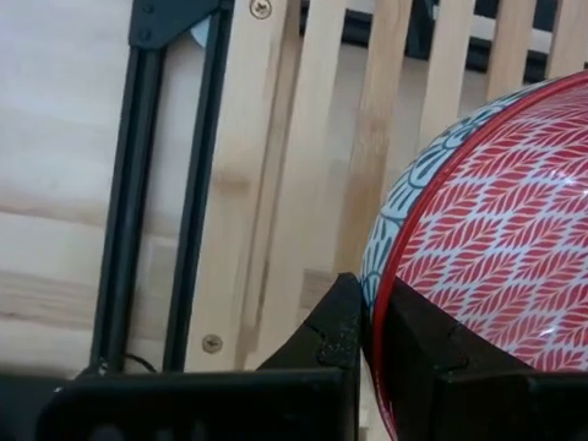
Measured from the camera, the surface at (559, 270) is 12.3 cm away.
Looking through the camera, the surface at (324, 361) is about 6.0 cm away.
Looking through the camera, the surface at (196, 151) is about 32.9 cm away.
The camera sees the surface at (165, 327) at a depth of 34.4 cm.
